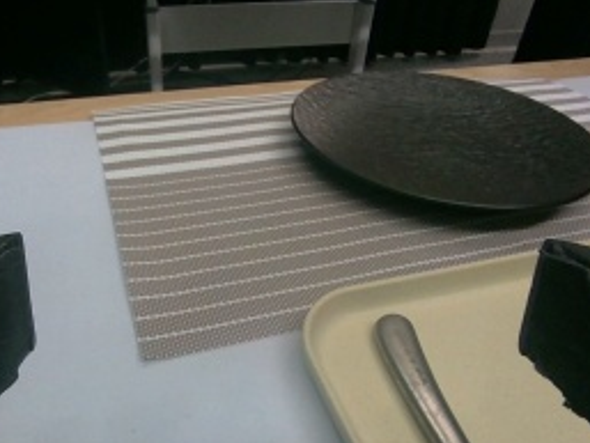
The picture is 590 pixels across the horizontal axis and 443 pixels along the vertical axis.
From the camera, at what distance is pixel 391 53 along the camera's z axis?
2510mm

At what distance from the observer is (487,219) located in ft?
1.042

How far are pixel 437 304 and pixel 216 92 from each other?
0.330 metres

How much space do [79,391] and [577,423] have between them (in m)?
0.194

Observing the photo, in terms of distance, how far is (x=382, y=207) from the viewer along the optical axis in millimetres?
316

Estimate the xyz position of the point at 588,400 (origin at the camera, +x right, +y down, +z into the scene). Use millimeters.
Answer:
(44, 27, 81)

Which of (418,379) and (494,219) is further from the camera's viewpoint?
(494,219)

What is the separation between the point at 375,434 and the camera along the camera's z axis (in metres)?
0.186

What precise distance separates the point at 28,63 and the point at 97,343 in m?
1.722

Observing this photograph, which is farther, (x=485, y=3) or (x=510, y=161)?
(x=485, y=3)

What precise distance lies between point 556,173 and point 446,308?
6.01 inches

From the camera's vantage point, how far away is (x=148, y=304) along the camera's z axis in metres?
0.228

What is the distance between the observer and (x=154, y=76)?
5.410 feet

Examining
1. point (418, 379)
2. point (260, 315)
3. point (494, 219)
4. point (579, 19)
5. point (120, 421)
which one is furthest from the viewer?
point (579, 19)

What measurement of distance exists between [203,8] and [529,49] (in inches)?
39.11

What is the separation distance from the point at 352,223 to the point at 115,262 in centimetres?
13.7

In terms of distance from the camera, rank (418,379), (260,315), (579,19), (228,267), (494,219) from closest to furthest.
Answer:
(418,379), (260,315), (228,267), (494,219), (579,19)

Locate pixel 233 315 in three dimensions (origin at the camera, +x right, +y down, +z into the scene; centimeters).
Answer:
(-2.9, 4.4, 23.0)

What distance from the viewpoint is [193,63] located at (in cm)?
212.5

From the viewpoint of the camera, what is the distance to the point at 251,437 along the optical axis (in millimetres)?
182

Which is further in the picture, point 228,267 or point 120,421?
point 228,267

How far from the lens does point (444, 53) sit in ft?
8.612

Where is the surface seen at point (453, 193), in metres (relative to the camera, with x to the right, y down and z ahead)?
(0.093, -0.016, 0.312)
